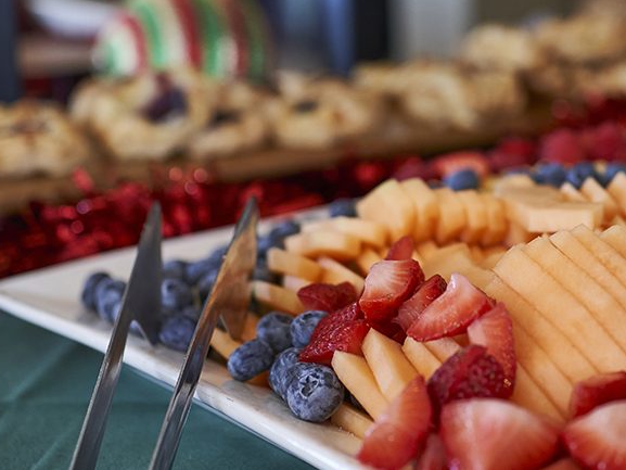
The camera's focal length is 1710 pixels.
Input: So how far away from us is the metal serving tongs in this picture? Reply in plain English.
Output: The depth of the metal serving tongs is 71.0 cm.
